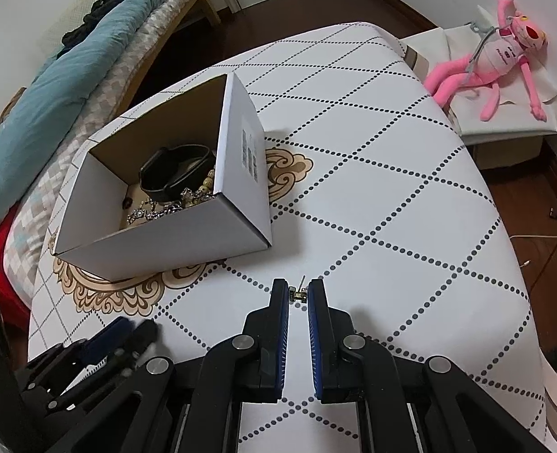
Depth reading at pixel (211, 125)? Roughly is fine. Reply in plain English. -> Looks like 9 inches.
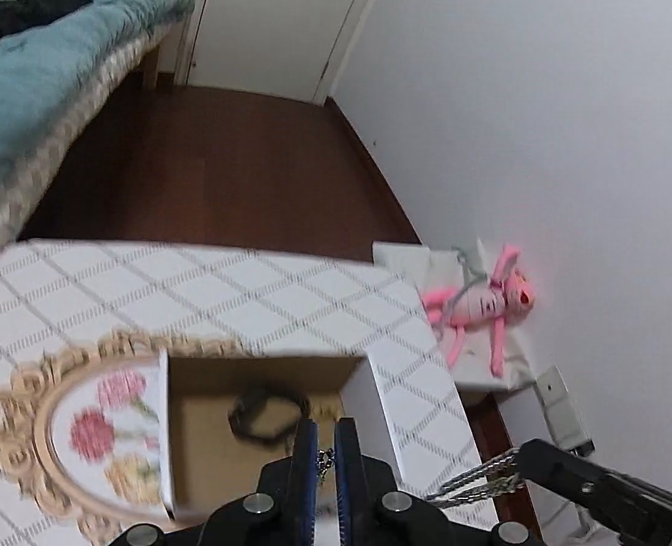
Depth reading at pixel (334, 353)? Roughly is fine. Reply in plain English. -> Looks like 12 inches.
